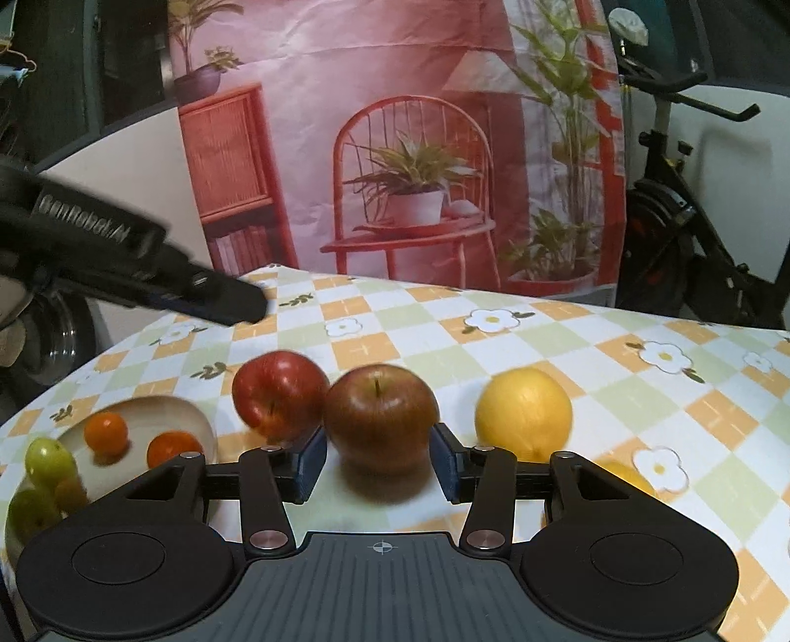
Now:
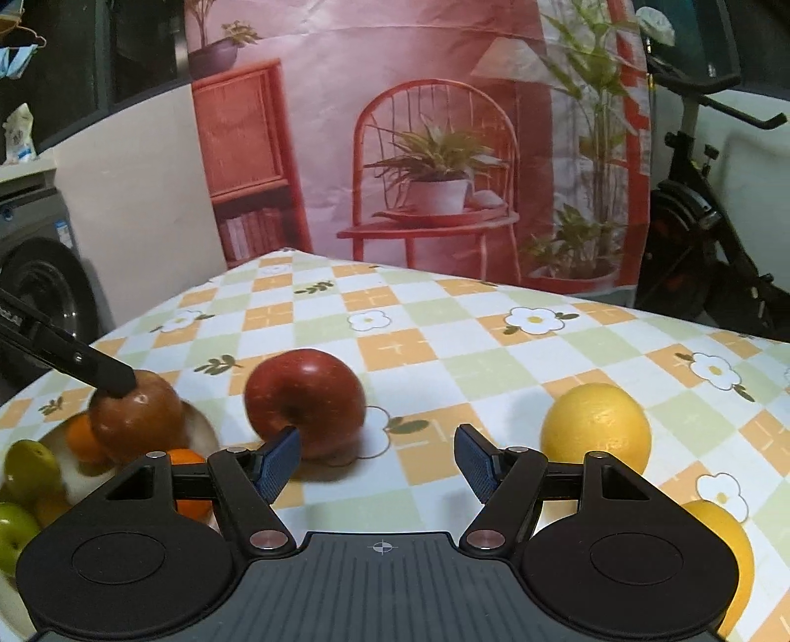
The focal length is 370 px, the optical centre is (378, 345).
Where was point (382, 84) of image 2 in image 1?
[358, 102]
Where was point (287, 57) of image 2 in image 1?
[267, 80]
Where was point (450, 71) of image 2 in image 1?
[422, 87]
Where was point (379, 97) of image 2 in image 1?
[356, 116]
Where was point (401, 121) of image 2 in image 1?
[377, 138]
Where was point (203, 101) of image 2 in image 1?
[190, 125]
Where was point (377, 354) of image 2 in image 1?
[349, 356]
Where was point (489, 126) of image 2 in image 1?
[462, 138]
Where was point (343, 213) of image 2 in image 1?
[326, 228]
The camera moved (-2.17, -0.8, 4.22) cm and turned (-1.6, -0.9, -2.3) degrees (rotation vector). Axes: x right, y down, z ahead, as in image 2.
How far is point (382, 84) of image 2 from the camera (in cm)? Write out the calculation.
Match in image 1: (358, 102)
Lens distortion: too large to triangulate
Depth ~ 65.6 cm
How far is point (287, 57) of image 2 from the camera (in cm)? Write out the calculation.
Match in image 1: (267, 80)
Lens distortion: too large to triangulate
Depth ~ 59.0 cm
